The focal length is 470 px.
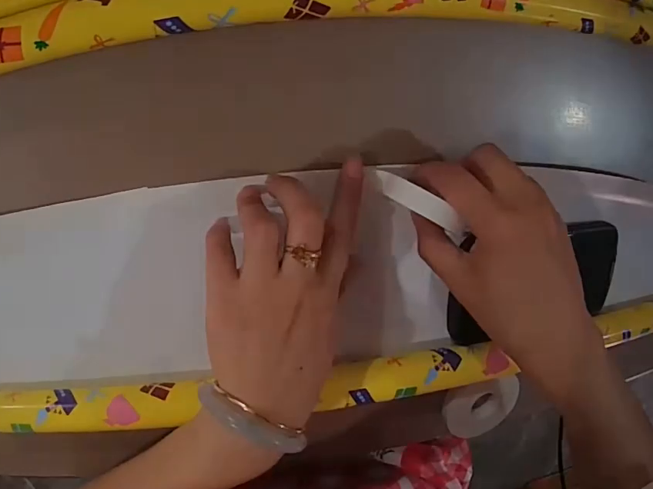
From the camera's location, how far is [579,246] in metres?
0.33

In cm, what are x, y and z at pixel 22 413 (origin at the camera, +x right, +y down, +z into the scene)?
(-19.3, 11.2, 24.7)

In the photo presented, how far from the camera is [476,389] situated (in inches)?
14.13

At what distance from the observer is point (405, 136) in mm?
284

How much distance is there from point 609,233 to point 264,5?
1.023ft

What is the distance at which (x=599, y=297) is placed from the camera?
1.159 ft

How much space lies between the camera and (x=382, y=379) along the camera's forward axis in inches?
11.99

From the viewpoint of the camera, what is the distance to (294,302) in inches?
9.19

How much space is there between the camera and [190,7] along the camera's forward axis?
0.20 m

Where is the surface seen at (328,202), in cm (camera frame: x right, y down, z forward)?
(0.1, -2.3, 26.0)

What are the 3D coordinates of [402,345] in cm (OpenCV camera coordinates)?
(5.5, 6.8, 32.3)

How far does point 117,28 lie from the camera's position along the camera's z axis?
0.19 metres

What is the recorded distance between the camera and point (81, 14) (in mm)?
183
